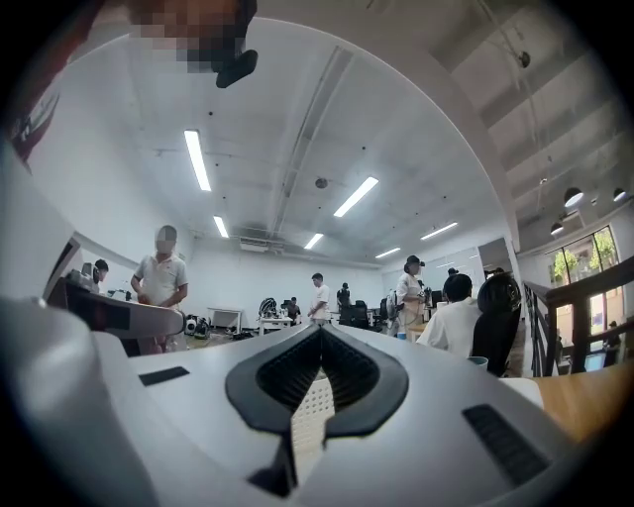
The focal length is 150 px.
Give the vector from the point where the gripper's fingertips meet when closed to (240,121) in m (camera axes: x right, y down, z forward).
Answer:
(-1.202, -1.969, 1.541)

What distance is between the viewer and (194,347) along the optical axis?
7.156 feet

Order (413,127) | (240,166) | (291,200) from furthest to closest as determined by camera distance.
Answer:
(291,200), (240,166), (413,127)

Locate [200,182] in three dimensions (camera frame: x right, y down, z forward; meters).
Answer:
(-1.976, -1.101, 1.930)

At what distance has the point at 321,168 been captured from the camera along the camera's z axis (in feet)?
9.350

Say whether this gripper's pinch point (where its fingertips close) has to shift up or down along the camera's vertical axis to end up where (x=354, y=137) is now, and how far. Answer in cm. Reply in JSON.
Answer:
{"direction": "up", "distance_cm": 198.7}

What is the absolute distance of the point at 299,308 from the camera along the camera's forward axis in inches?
206.35

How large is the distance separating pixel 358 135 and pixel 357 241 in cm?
453.2

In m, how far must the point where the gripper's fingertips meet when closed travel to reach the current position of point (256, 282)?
5.503

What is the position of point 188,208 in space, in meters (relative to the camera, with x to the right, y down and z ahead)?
(-3.765, -1.180, 3.339)

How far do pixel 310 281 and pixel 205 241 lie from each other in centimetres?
422.5

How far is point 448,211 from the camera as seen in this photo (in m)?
3.963

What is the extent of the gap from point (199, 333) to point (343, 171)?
16.291 feet

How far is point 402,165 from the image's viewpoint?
266.4 centimetres

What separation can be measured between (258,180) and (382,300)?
5850 millimetres

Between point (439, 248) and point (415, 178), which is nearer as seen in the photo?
point (415, 178)

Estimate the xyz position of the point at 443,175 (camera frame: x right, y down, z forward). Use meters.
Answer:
(2.847, -1.740, 2.713)

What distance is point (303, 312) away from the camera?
5.238 meters

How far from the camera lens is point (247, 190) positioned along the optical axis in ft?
10.215

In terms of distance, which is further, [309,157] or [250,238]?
[250,238]

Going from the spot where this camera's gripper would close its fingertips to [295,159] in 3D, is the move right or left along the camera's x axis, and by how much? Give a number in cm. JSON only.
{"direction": "left", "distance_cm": 46.5}

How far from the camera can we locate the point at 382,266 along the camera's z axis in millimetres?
6499

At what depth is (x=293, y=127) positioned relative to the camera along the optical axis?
1.839m

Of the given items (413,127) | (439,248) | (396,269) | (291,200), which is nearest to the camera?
(413,127)

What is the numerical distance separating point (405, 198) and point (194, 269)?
6.955 m

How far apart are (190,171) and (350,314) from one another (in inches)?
184.88

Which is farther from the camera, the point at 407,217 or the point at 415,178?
the point at 407,217
